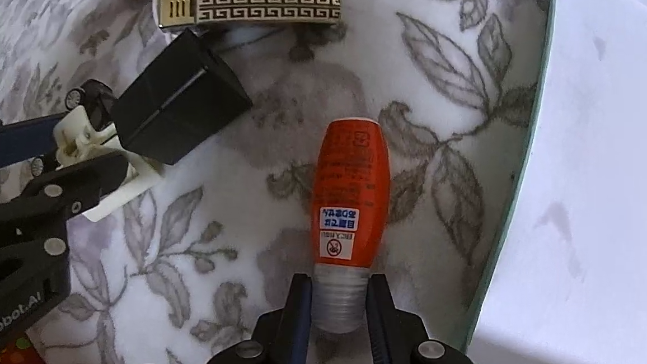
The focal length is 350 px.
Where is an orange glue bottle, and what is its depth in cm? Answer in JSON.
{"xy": [351, 181], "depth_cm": 11.5}
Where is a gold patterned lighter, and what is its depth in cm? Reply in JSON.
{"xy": [221, 4], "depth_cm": 11.9}
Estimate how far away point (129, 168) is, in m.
0.138
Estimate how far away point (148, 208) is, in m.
0.151
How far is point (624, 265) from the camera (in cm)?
10.4
